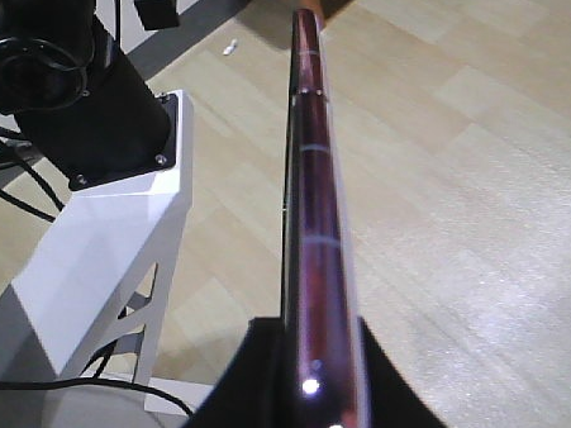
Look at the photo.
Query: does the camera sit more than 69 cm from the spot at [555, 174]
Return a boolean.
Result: true
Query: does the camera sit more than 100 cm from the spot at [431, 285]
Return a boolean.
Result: true
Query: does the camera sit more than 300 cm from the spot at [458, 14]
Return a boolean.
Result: false
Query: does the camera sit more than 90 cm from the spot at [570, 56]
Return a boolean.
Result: true
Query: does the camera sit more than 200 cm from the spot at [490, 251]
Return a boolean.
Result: false
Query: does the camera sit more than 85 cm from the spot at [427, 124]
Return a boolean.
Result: true
